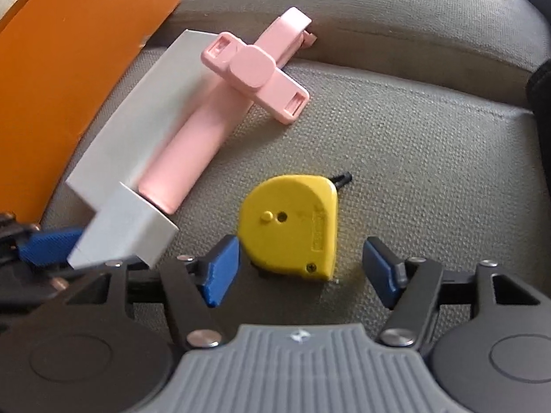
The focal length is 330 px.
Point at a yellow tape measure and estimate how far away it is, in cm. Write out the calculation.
Location: (290, 225)
Opposite edges: (237, 223), (337, 229)
Size in pixels = √((337 − 237)² + (229 − 223)²) = 100 px
True size ≈ 4.0 cm
Depth = focal length × true size ÷ size in pixels = 330 × 4.0 ÷ 100 = 13.2 cm
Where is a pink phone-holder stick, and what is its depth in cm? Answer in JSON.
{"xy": [201, 127], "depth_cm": 18.3}
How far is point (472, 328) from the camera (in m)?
0.057
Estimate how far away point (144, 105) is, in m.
0.189
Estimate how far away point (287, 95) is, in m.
0.194
